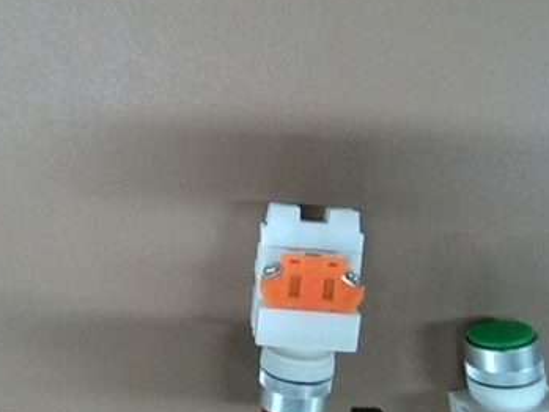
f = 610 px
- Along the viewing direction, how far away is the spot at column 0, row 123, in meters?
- 0.225 meters
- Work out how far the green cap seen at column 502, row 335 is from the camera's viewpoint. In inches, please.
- 9.5 inches
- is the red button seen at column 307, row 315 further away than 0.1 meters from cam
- yep
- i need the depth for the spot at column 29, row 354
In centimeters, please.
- 24.0 centimeters
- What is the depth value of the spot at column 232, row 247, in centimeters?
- 24.2 centimeters
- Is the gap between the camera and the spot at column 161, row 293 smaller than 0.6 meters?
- yep
